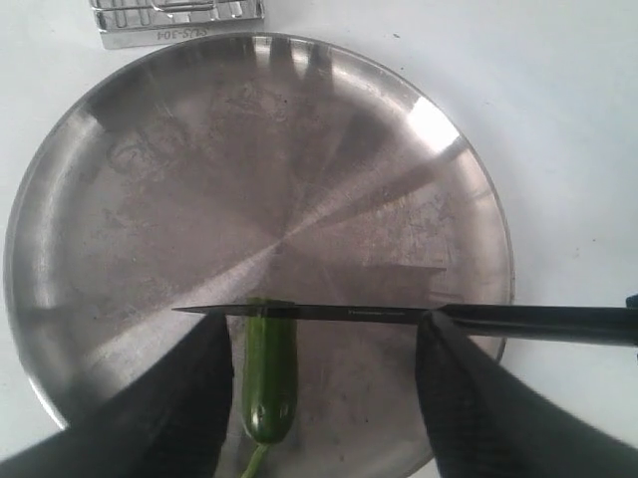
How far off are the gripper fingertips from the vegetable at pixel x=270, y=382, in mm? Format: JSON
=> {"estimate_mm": 116}
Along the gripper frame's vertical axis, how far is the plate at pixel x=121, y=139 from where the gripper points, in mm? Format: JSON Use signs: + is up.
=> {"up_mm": 15}
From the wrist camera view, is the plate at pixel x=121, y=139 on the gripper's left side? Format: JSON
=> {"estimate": true}
